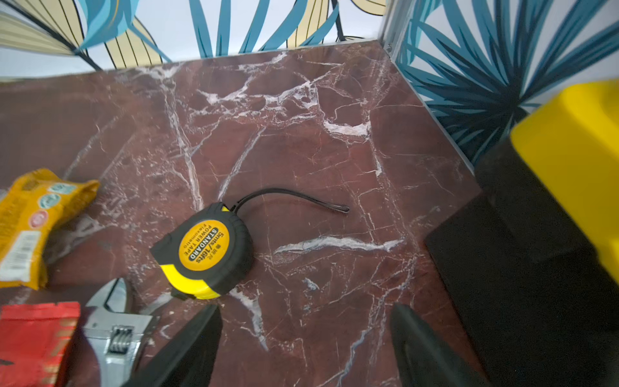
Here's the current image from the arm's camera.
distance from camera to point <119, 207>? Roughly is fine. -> Maybe 23 cm.
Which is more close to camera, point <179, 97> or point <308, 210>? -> point <308, 210>
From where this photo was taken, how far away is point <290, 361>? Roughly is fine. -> 17 cm, roughly.
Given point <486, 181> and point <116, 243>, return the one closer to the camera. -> Looks like point <486, 181>.
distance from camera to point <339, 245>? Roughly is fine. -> Close to 22 cm.
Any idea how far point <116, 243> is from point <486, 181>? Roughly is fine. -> I get 31 cm.
